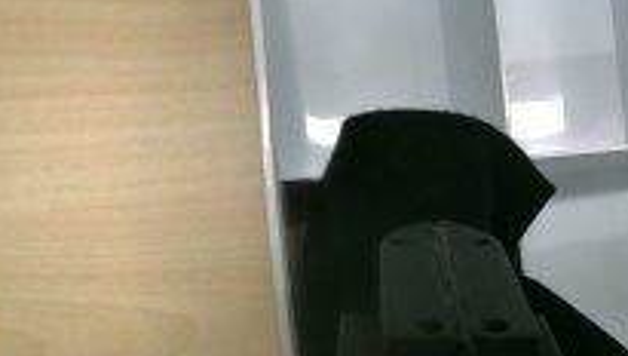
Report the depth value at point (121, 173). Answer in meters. 0.221
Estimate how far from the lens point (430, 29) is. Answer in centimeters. 23.0
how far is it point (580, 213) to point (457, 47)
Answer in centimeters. 7.2
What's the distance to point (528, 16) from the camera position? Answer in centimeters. 23.1
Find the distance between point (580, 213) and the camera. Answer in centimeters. 22.4
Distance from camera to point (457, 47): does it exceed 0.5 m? No.
